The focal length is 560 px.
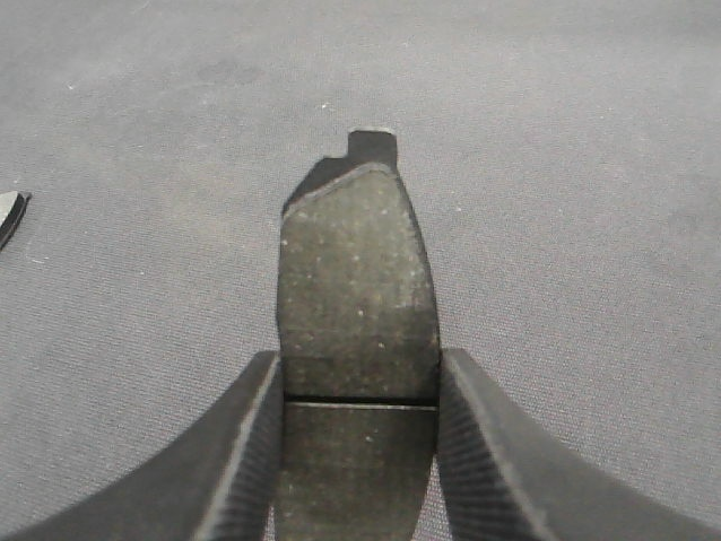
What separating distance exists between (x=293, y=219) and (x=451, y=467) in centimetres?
5.7

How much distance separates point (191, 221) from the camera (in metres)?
0.441

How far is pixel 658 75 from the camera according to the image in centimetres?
49.7

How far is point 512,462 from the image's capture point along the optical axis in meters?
0.079

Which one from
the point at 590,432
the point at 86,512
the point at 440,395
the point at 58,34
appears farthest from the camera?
the point at 58,34

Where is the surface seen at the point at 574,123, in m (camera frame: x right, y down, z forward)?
(0.179, -0.123, 0.468)

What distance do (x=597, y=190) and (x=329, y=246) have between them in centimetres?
35.8

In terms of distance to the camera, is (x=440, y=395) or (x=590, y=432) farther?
(x=590, y=432)

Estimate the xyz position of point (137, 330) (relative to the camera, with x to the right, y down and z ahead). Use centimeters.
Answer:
(-15.1, 4.0, 38.3)

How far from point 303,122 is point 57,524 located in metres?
0.471

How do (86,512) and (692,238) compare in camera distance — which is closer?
(86,512)

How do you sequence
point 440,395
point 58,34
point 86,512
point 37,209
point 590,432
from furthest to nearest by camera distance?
point 58,34 > point 37,209 > point 590,432 > point 440,395 > point 86,512

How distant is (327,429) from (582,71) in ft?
1.621

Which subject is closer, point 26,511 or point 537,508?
point 537,508

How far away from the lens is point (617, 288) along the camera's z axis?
0.364 metres

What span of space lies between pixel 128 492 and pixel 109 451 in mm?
297

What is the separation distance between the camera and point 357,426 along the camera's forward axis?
0.395 feet

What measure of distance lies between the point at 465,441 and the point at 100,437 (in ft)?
0.998

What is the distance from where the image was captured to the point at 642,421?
1.022ft

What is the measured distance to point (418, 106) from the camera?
1.654ft

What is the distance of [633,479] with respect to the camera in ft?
0.965

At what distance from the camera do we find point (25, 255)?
17.19 inches

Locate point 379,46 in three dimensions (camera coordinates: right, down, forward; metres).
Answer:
(0.019, -0.231, 0.572)
